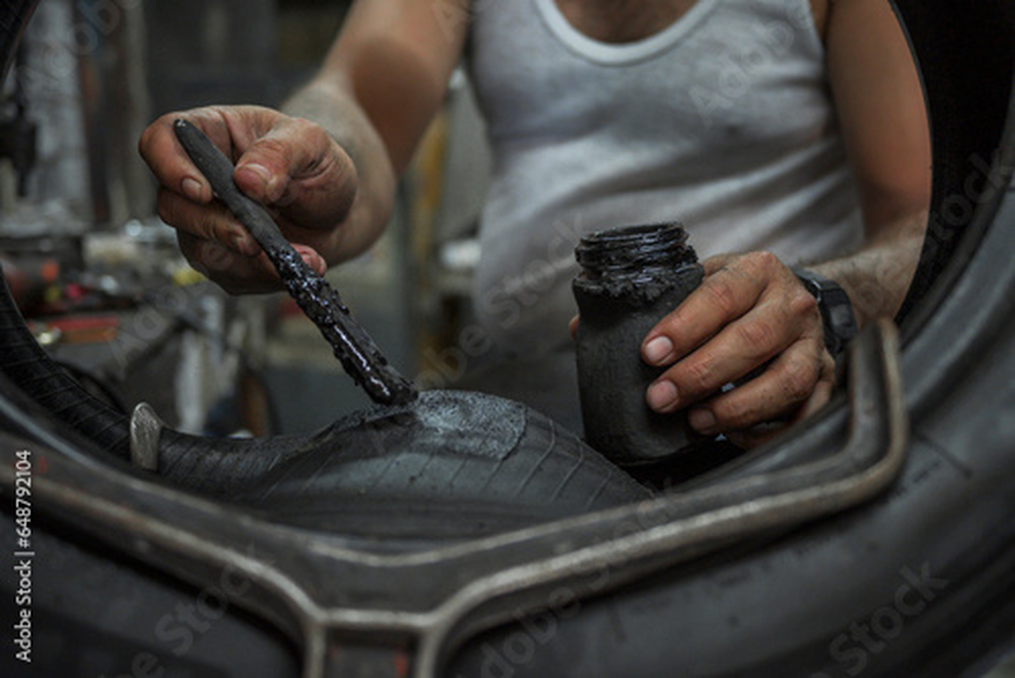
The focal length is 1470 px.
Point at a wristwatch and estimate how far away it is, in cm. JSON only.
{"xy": [831, 311], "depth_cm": 82.9}
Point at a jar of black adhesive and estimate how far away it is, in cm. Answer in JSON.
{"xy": [620, 331], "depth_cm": 73.1}
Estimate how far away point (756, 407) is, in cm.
75.3
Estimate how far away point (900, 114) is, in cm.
112.8
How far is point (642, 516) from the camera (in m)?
0.566
